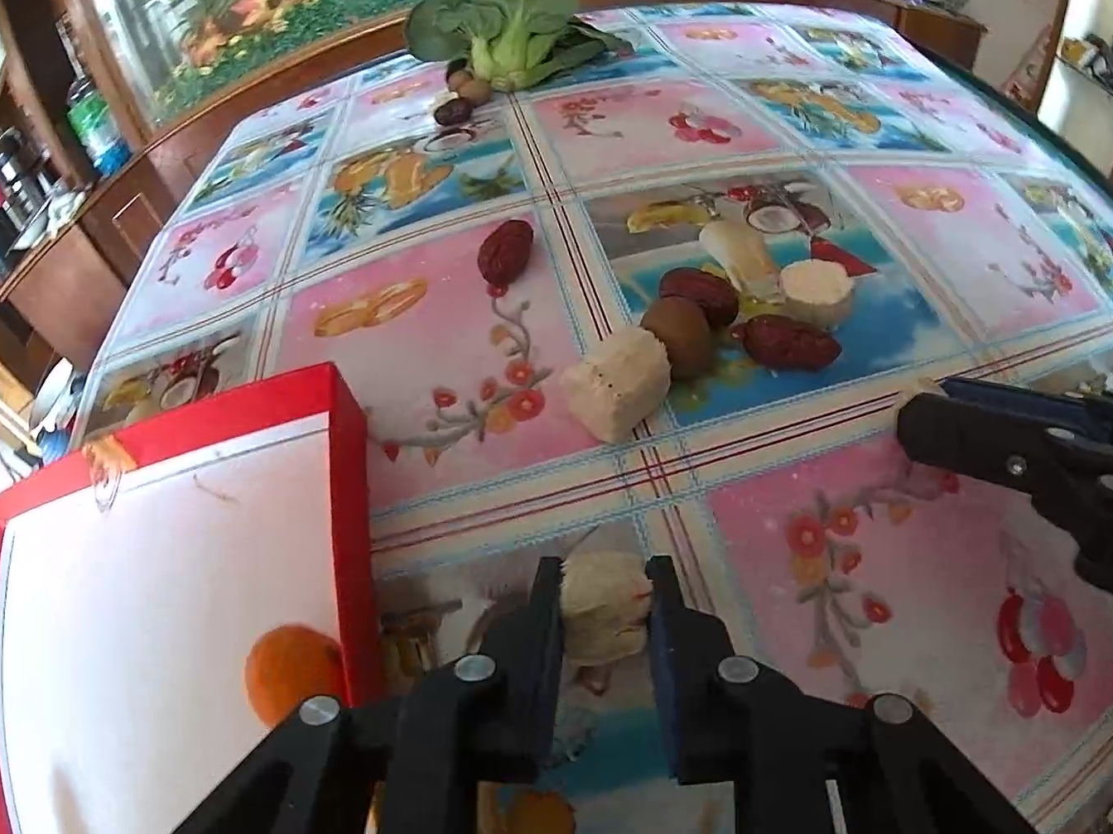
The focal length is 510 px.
For the beige chunk at <618, 384>, the width is 3.1 centimeters.
The direct distance between the leafy green vegetable at <517, 29> and the beige chunk at <618, 384> works out to 30.4 centimeters.
